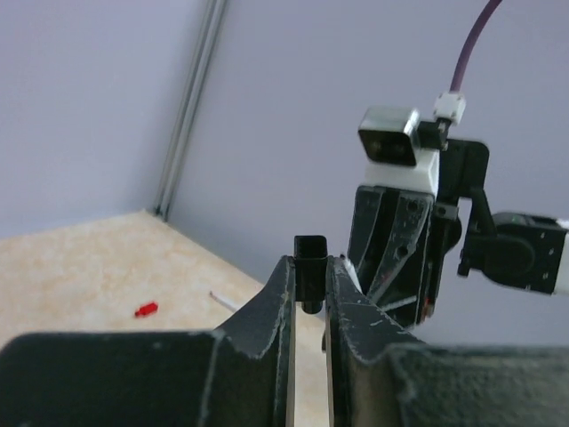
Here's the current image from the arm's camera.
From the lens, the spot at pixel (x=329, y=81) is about 0.715 metres away.
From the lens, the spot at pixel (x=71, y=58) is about 0.616 metres away.
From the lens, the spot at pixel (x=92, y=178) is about 0.751 metres away.
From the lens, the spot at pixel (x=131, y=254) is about 0.703 metres away.
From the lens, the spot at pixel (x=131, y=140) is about 0.789 metres away.
